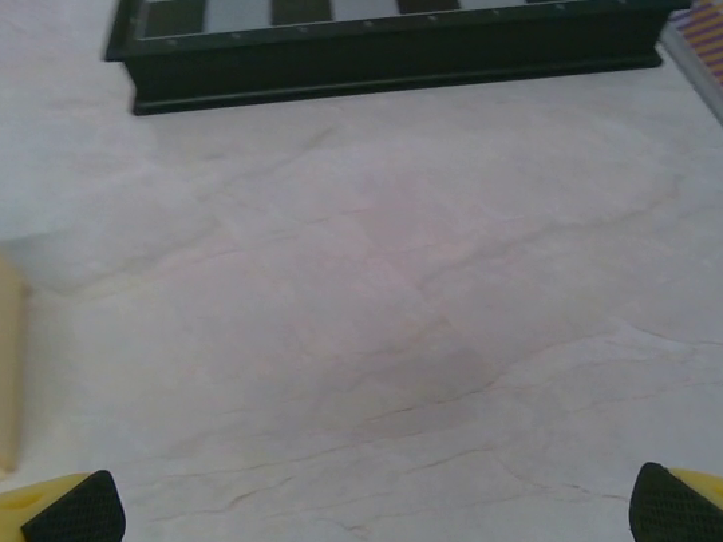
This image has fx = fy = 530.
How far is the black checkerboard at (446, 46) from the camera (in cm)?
33.8
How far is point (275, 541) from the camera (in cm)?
21.0
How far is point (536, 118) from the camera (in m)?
0.331
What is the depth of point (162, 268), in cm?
28.0
